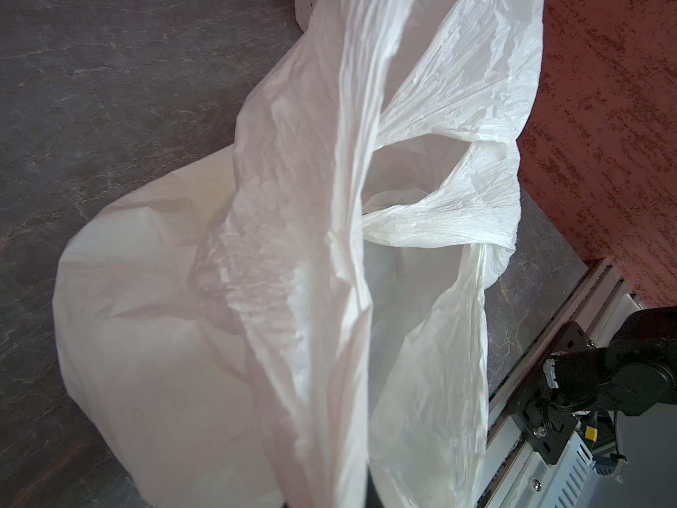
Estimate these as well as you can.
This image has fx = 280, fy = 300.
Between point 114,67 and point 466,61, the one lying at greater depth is point 114,67.
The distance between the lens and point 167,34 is 39.4 cm.
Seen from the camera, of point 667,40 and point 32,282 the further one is point 667,40.
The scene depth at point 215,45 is 41.9 cm.
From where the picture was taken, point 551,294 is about 46.6 cm away.
